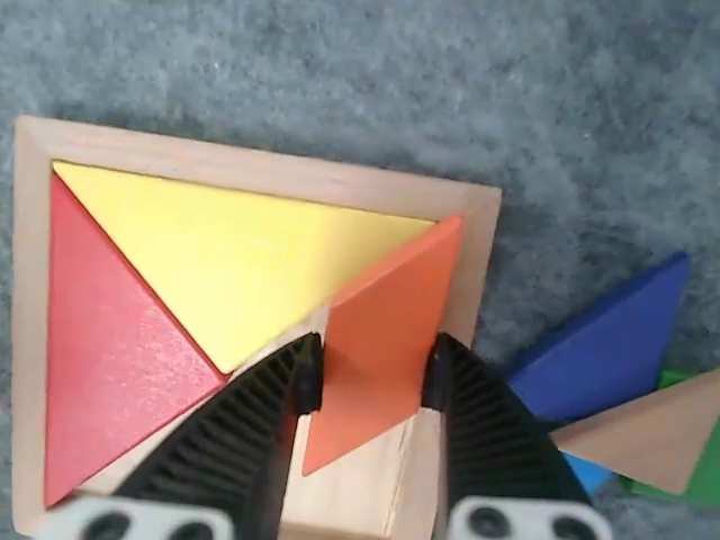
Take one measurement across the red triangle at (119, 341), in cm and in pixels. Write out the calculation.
Physical span: about 4.2 cm
Edge pixels: (48, 340), (194, 343)
Apparent span = sqrt((194 - 48)^2 + (343 - 340)^2) = 146 px
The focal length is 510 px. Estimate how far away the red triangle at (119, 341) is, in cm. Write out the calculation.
Distance from the camera = focal length * physical span / apparent span = 510 * 4.2 / 146 = 14.7 cm
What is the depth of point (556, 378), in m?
0.136
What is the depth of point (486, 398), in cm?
10.2
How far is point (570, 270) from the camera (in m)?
0.137
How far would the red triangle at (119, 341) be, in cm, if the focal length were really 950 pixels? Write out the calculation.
Distance from the camera = focal length * physical span / apparent span = 950 * 4.2 / 146 = 27.3 cm
